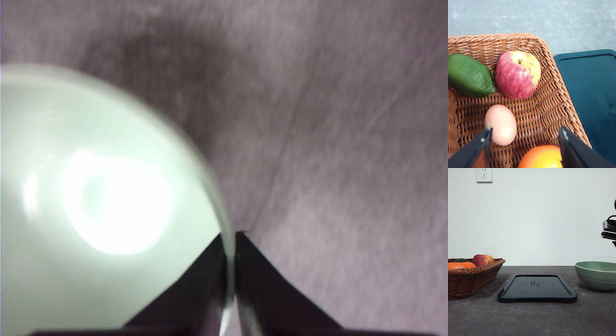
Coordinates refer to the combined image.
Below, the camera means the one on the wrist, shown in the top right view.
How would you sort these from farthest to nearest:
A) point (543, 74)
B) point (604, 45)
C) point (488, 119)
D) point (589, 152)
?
point (604, 45)
point (543, 74)
point (488, 119)
point (589, 152)

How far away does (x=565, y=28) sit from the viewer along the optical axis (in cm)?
49.6

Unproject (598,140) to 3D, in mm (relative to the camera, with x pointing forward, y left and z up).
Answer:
(362, -112, -94)

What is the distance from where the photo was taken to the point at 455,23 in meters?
0.43

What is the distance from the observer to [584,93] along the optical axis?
40.6 cm

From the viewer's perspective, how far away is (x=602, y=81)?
0.43m

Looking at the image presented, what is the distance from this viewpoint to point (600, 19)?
0.54 m

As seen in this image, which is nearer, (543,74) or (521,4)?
(543,74)

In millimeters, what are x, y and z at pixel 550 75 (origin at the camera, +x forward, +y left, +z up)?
(343, -29, 13)

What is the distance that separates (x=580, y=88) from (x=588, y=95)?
2.0cm

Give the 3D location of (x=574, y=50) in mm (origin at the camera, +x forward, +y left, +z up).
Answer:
(465, -92, 73)

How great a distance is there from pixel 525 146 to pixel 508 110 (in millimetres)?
61

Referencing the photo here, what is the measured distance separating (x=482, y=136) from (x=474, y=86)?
204 mm

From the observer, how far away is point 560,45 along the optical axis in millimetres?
464

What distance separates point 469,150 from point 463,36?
0.889 feet

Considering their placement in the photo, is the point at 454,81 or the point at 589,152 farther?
the point at 454,81

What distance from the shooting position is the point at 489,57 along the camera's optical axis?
367 mm

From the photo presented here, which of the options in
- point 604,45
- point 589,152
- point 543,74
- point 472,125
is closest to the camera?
point 589,152

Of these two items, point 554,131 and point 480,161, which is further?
point 554,131

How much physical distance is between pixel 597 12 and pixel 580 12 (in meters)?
0.05

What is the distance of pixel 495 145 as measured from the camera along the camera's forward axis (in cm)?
31.0

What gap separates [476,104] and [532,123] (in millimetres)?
94

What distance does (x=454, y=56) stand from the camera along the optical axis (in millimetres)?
308
